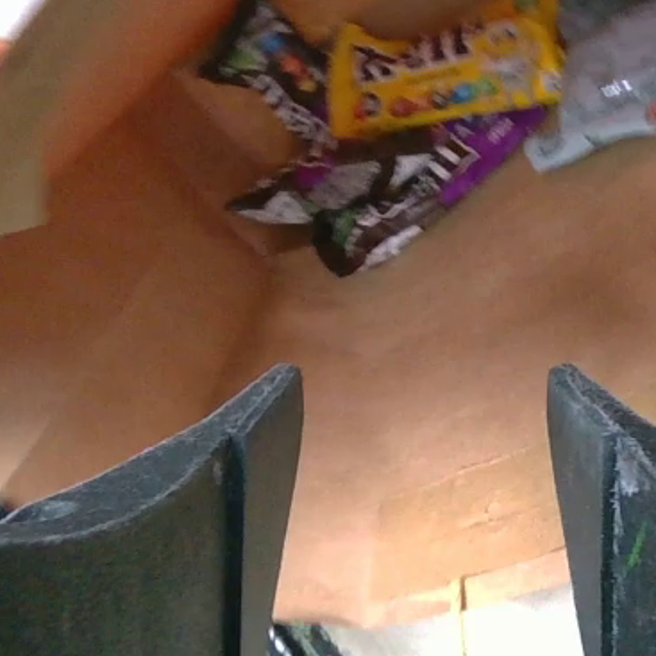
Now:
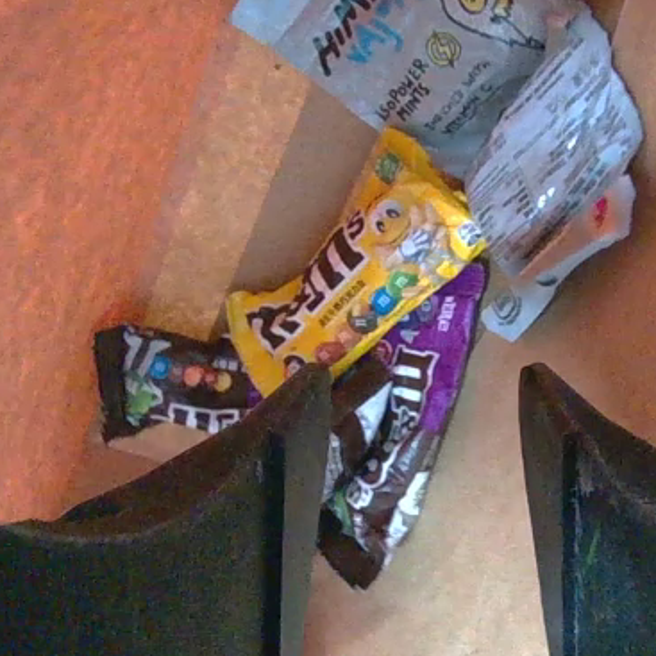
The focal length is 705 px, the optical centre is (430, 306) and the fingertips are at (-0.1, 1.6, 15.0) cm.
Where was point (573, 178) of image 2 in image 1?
[647, 81]
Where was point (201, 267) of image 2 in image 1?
out of view
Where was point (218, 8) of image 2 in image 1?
out of view
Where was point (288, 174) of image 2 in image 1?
out of view
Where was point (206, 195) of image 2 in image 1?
out of view
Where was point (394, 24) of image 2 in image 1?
out of view
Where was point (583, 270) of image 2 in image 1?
[623, 144]
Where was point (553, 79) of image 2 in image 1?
out of view
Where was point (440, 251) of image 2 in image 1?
[524, 83]
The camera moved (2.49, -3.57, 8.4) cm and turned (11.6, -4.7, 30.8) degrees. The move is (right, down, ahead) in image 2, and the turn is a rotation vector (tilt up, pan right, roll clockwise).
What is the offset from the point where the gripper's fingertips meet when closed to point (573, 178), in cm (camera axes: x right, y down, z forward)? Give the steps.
Match in image 1: (647, 81)
Lens distortion: small
Without the rotation = (647, 81) rotated by (-11.6, 4.7, -30.8) degrees = (589, 131)
Shift in y = 131 − 178 = -47 px
Pixels from centre = 131 − 306 = -175 px
Depth = (focal length × move down − pixels from centre × move ahead) ÷ shift = (705 × (-3.57) − (-175) × 8.4) ÷ (-47) = (-2516.85 − (-1470)) ÷ (-47) = -1046.85 ÷ (-47) = 22.3 cm
Right of the camera = (x − centre x) × depth ÷ focal length = (573 − 430) × 22.3 ÷ 705 = 4.5 cm
Down from the camera = (y − centre y) × depth ÷ focal length = (178 − 306) × 22.3 ÷ 705 = -4.0 cm
Offset = (right, down, depth) − fingertips = (4.5, -4.0, 22.3) − (-0.1, 1.6, 15.0) = (4.6, -5.6, 7.3) cm
Would closing now pinch that exact spot? no
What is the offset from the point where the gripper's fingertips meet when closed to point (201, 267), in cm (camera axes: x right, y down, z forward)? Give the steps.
Match in image 1: out of view, so can't triangulate
Depth by eye ≈ 30.6 cm
Right of the camera = (x − centre x) × depth ÷ focal length = (201 − 430) × 30.6 ÷ 705 = -9.9 cm
Down from the camera = (y − centre y) × depth ÷ focal length = (267 − 306) × 30.6 ÷ 705 = -1.7 cm
Offset = (right, down, depth) − fingertips = (-9.9, -1.7, 30.6) − (-0.1, 1.6, 15.0) = (-9.8, -3.3, 15.6) cm
Would closing now pinch that exact spot? no
